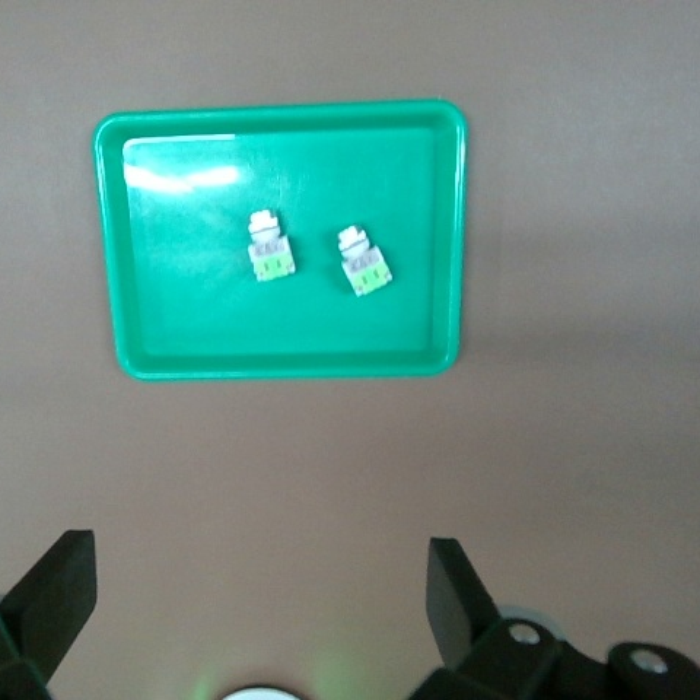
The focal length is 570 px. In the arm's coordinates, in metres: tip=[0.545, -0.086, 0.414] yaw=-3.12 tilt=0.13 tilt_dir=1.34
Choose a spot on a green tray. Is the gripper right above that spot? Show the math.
Green tray: pixel (378, 166)
Going straight down, the gripper lands at: (301, 329)
Error right in the picture: about 0.074 m
Error up in the picture: about 0.155 m
Picture right, in the arm's axes = (cos(yaw), sin(yaw)) = (cos(-3.12), sin(-3.12)) = (-1.000, -0.022)
Picture up, in the arm's axes = (-sin(yaw), cos(yaw)) = (0.022, -1.000)
Move = error right * picture right + error up * picture up = 0.074 * (-1.000, -0.022) + 0.155 * (0.022, -1.000) = (-0.071, -0.157) m
New position = tip + move = (0.545, -0.086) + (-0.071, -0.157) = (0.474, -0.243) m
Length of the move = sqrt((-0.071)^2 + (-0.157)^2) = 0.172 m
Lined up (within 0.02 m)? 0.172 >= 0.02, so no
